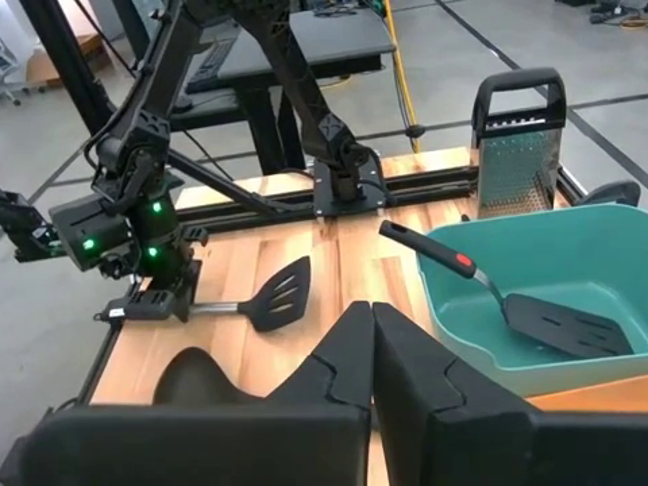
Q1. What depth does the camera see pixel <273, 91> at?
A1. 123.2 cm

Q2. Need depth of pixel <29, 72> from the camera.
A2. 534.5 cm

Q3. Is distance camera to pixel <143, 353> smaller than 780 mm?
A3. yes

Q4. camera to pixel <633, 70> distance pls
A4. 313.4 cm

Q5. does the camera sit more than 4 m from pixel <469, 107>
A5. no

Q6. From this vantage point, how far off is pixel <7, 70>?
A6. 532.9 cm

